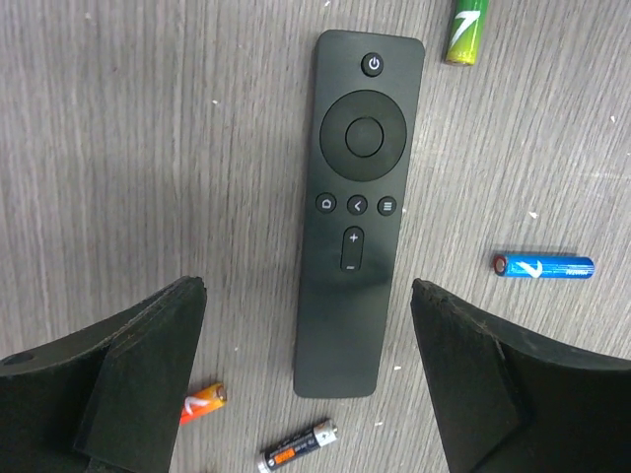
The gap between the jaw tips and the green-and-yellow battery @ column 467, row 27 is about 10.9 centimeters.
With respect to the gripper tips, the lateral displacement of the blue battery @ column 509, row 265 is 8.7 centimeters right.
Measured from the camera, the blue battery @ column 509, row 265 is 16.6 centimeters away.
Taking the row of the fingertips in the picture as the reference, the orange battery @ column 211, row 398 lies below it.
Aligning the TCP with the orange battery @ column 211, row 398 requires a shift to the left.
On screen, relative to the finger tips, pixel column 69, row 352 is lower.
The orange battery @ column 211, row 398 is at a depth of 17.3 centimeters.
